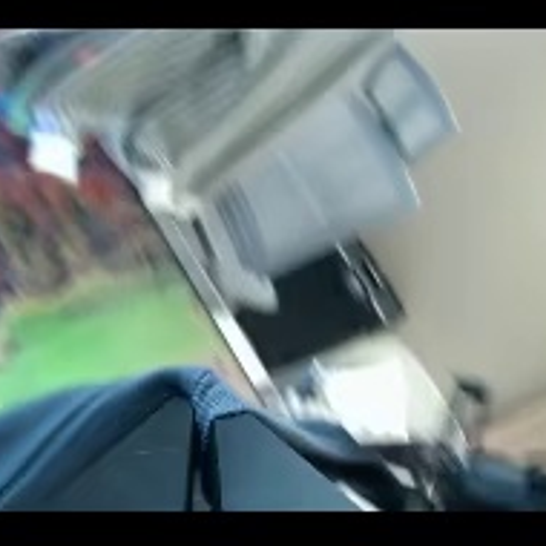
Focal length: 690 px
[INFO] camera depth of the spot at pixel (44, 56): 0.912 meters.
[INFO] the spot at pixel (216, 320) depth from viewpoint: 1.066 meters.
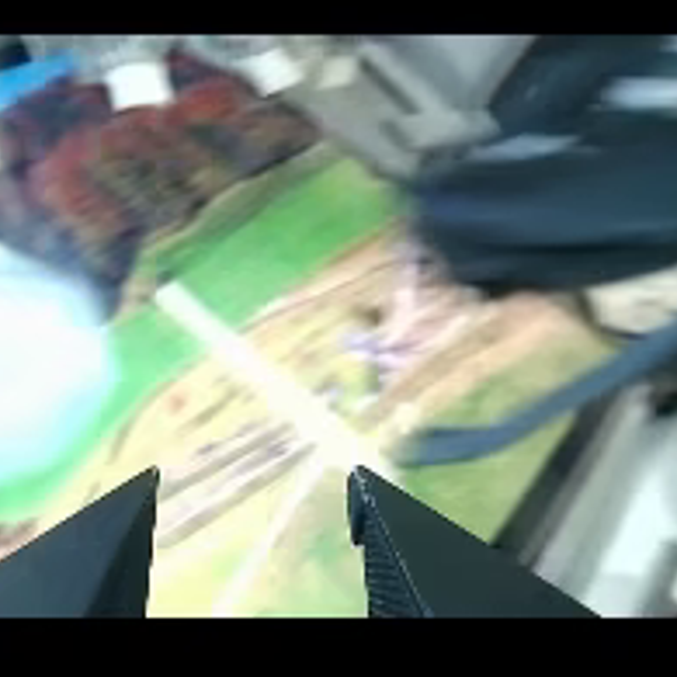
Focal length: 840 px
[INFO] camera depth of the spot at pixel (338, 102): 1.341 meters.
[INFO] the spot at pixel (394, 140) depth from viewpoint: 1.348 meters.
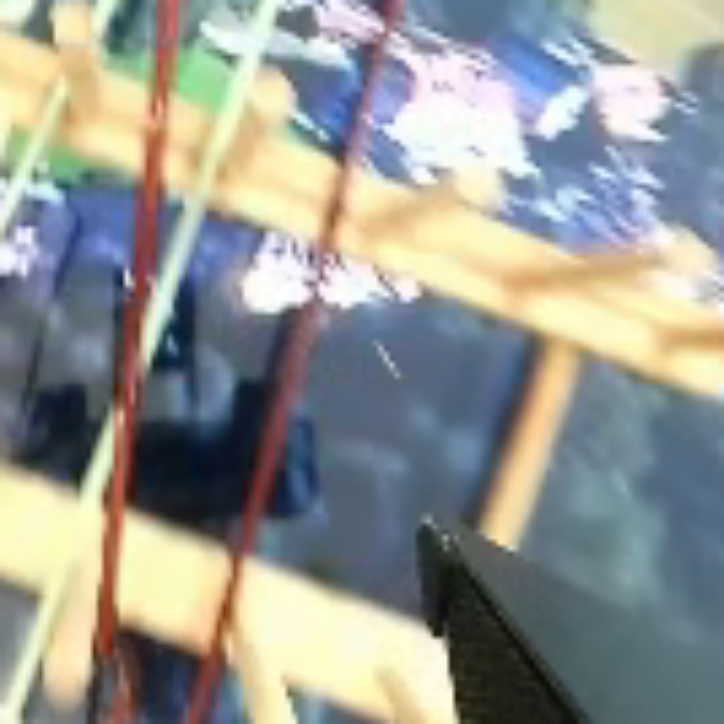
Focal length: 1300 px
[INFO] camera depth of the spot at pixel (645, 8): 0.341 meters.
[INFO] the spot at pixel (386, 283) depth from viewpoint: 0.332 meters.
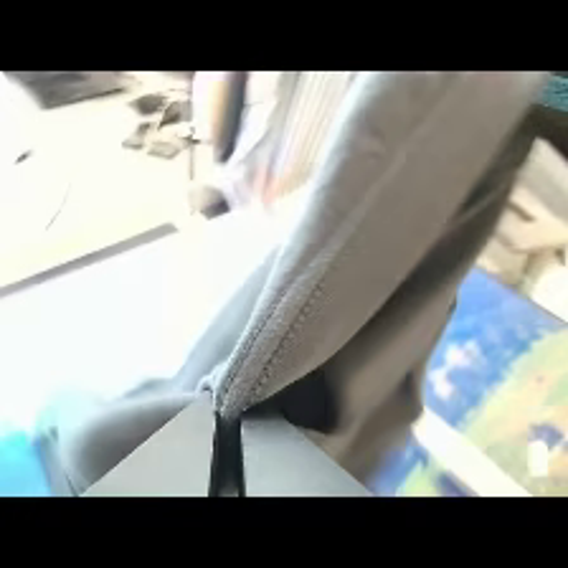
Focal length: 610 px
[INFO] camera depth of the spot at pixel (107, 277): 0.979 meters.
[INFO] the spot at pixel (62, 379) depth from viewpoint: 0.829 meters.
